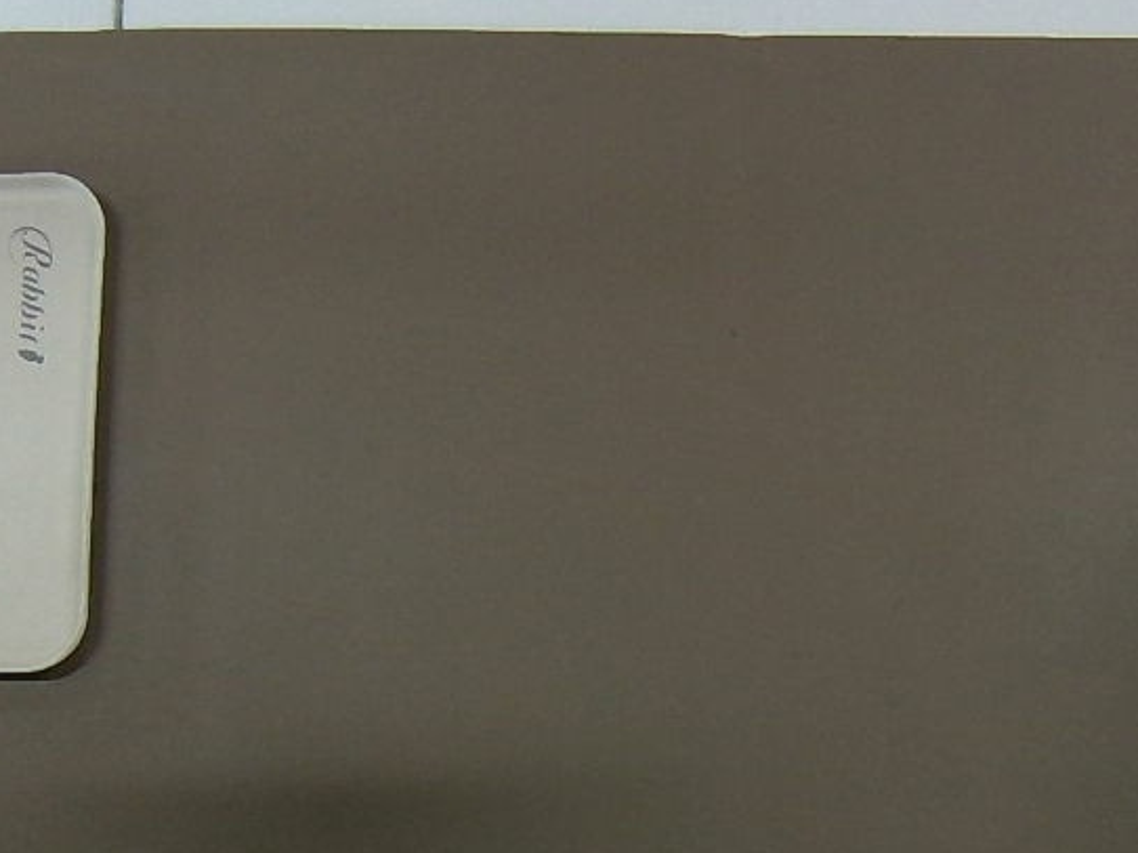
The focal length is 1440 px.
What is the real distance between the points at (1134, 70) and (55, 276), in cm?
67.8
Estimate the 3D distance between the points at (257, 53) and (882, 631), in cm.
52.9
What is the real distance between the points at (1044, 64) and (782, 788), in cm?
48.0
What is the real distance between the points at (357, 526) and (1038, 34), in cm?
52.1
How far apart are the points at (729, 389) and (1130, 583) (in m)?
0.268
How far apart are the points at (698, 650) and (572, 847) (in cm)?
13.8
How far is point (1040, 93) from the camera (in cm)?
89.4
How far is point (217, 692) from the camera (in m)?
0.850
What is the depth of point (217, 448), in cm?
87.5
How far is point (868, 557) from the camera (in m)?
0.868
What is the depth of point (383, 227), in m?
0.889
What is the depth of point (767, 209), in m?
0.888
